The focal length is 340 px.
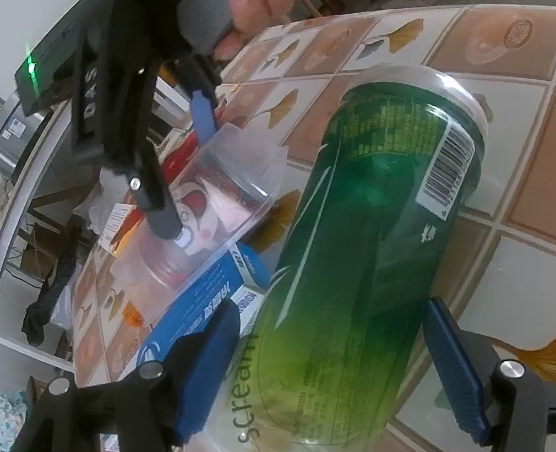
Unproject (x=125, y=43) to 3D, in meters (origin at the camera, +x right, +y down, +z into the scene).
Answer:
(-0.075, -0.083, 0.131)

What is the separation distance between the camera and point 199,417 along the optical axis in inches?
3.01

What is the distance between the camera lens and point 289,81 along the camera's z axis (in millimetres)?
354

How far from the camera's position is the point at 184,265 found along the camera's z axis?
0.713 feet

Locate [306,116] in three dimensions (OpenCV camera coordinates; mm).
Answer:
(24, -96, 286)

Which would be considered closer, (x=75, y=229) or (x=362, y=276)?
(x=362, y=276)

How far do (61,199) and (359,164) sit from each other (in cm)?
208.6

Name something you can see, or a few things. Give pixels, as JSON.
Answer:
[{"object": "green-labelled clear plastic bottle", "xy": [375, 221]}]

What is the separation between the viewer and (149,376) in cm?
7.5

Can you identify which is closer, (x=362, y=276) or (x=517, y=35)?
(x=362, y=276)

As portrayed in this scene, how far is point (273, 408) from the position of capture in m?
0.091

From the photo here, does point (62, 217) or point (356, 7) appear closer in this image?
point (356, 7)

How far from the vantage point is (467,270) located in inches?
5.12

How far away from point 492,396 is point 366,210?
0.065 m

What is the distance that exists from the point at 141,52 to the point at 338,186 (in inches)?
4.88

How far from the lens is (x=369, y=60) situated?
10.46 inches

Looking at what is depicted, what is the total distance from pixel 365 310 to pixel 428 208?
0.039m

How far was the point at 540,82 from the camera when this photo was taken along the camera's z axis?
137 millimetres
